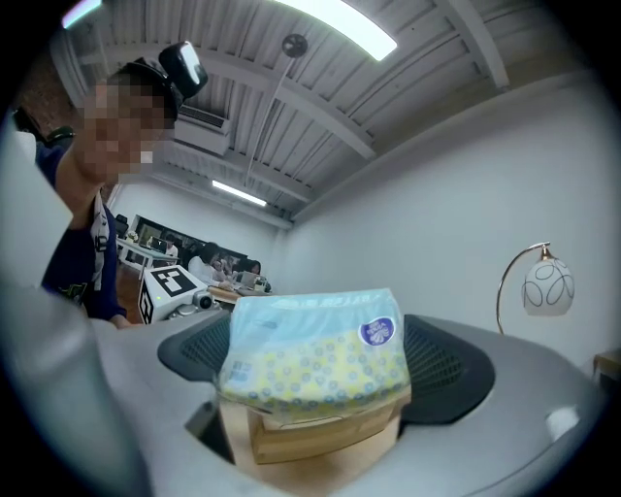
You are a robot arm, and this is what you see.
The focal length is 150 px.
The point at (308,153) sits 2.28 metres from the camera.
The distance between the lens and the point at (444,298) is 0.77 metres.
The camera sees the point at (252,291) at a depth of 1.30 metres.
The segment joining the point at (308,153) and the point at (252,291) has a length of 2.29 metres.
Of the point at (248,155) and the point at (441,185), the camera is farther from the point at (248,155).
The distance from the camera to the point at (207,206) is 3.59 metres.
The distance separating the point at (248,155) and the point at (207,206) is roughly 2.18 metres.
